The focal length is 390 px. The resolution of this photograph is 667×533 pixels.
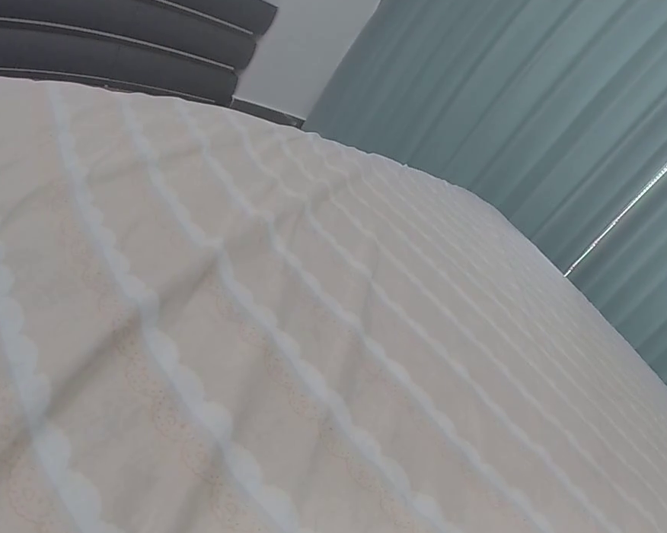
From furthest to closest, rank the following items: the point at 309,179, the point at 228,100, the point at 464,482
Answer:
the point at 228,100
the point at 309,179
the point at 464,482

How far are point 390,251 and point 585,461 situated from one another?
337 millimetres

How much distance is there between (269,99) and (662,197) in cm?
203.4

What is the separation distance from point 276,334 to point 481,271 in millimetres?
441

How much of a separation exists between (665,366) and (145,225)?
1618 millimetres

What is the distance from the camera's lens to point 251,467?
192mm

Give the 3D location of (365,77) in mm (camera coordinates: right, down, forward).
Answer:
(117, -1026, 2171)

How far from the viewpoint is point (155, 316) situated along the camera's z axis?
248 millimetres

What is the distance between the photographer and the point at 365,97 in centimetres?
216.6

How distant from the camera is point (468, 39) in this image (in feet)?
5.690

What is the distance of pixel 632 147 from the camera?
125.0 cm

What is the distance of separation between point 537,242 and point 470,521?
59.14 inches

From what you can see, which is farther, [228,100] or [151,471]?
[228,100]

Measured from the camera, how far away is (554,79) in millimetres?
1466

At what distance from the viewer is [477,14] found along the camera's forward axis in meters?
1.693

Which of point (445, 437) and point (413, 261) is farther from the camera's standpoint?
point (413, 261)

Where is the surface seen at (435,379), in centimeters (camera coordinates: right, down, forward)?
(8.4, 9.5, 32.2)

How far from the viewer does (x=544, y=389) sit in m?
0.399

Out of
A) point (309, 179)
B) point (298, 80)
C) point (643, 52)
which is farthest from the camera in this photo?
point (298, 80)

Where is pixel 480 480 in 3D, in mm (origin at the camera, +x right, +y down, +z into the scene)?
(100, 154, 244)

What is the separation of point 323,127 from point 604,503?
2367 millimetres

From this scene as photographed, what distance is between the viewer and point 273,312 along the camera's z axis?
0.990 ft

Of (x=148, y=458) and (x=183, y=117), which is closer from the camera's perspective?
(x=148, y=458)
